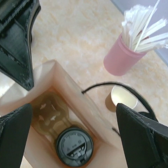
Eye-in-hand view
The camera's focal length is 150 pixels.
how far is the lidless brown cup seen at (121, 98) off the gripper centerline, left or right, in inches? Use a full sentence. The side-to-side move that centers the gripper on the lidless brown cup seen at (121, 98) is 5.4 in right.
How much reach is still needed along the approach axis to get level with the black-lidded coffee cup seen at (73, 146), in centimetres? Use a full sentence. In the pointing direction, the distance still to close between the jaws and the black-lidded coffee cup seen at (73, 146) is 3.9 cm.
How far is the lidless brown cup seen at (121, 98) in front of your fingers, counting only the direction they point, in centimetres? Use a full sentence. The lidless brown cup seen at (121, 98) lies ahead of the gripper tips, along the gripper axis, by 18.7 cm.
